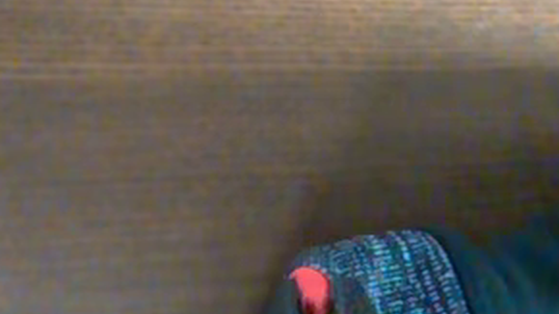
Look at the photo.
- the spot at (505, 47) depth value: 21.0 centimeters.
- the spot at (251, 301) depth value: 20.6 centimeters.
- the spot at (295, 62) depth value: 20.3 centimeters.
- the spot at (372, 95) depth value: 20.6 centimeters.
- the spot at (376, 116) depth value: 20.7 centimeters.
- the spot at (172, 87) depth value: 19.9 centimeters.
